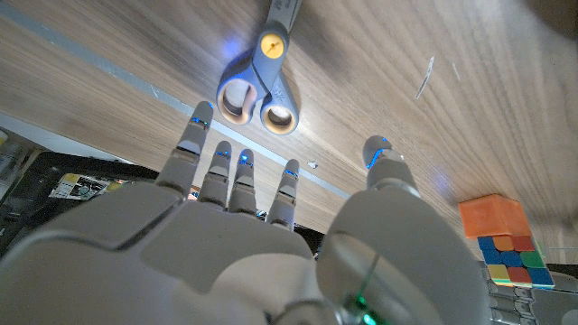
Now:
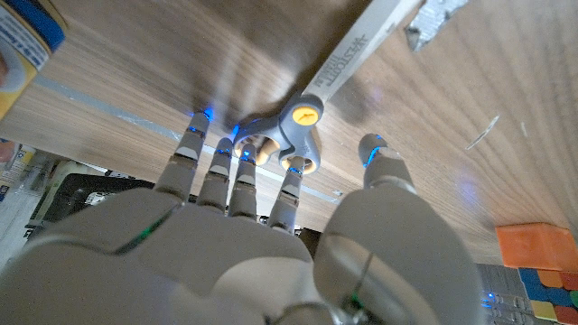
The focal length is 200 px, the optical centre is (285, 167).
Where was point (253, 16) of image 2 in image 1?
out of view
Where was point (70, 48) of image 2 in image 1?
out of view
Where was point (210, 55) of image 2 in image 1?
out of view
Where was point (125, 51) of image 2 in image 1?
out of view
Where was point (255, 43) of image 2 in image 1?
out of view
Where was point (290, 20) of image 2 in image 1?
out of view
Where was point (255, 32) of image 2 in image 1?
out of view
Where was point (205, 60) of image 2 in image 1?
out of view
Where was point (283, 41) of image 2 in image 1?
out of view
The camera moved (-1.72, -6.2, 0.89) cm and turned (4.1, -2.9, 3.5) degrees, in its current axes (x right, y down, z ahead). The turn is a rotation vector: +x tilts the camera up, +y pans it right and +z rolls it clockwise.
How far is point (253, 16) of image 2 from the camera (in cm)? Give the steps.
Same point in image 1: out of view, so can't triangulate
Estimated depth ≈ 8.3 cm
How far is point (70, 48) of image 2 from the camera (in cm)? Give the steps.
Same point in image 1: out of view, so can't triangulate
Estimated depth ≈ 10.6 cm
